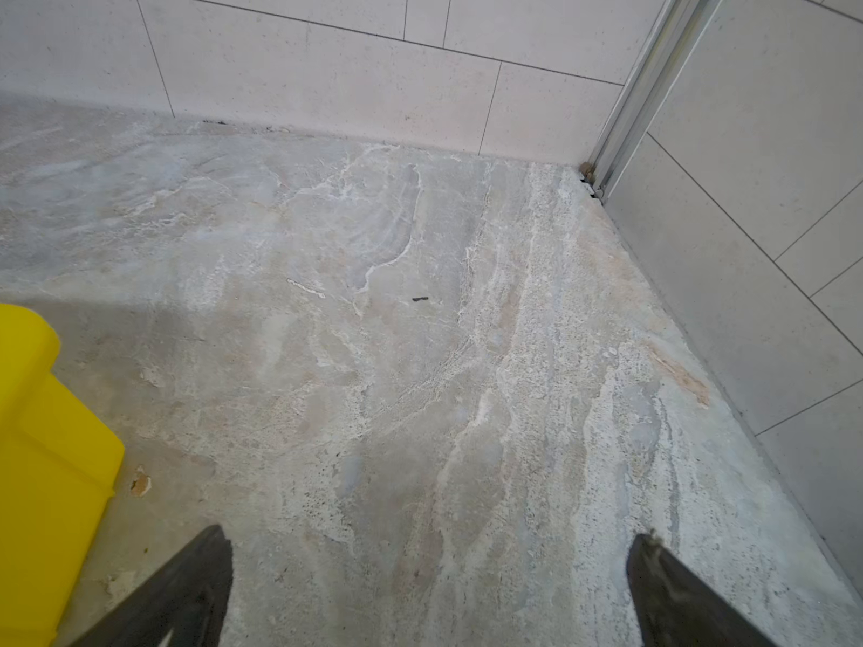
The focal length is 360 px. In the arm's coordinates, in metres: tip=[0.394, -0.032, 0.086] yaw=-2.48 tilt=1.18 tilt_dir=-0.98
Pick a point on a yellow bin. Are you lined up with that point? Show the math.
Yellow bin: pixel (29, 452)
Going straight down, the gripper lands at: (408, 593)
Error right in the picture ≈ -0.118 m
Error up in the picture ≈ 0.024 m
Picture right, in the arm's axes = (cos(yaw), sin(yaw)) = (cos(-2.48), sin(-2.48)) = (-0.789, -0.614)
Picture up, in the arm's axes = (-sin(yaw), cos(yaw)) = (0.614, -0.789)
Move = error right × picture right + error up × picture up = -0.118 × (-0.789, -0.614) + 0.024 × (0.614, -0.789) = (0.108, 0.054) m
New position = tip + move = (0.394, -0.032) + (0.108, 0.054) = (0.502, 0.022) m
Length of the move = √(0.108² + 0.054²) = 0.121 m
Lined up (within 0.02 m)? 0.121 ≥ 0.02, so no
